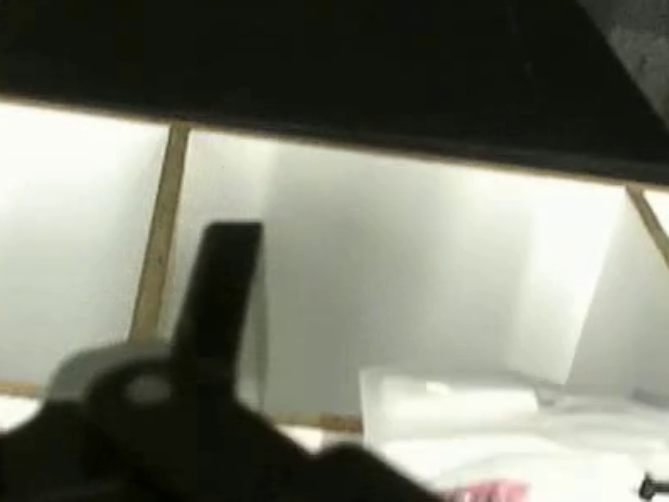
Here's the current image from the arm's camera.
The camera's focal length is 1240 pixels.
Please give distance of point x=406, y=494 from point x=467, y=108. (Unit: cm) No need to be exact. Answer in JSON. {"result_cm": 79}
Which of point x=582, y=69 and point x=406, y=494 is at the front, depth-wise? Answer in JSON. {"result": "point x=406, y=494"}
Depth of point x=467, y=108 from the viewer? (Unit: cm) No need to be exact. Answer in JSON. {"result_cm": 87}
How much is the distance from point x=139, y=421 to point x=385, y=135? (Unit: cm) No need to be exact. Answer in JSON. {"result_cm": 70}
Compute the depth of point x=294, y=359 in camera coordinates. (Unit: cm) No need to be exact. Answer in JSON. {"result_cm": 87}
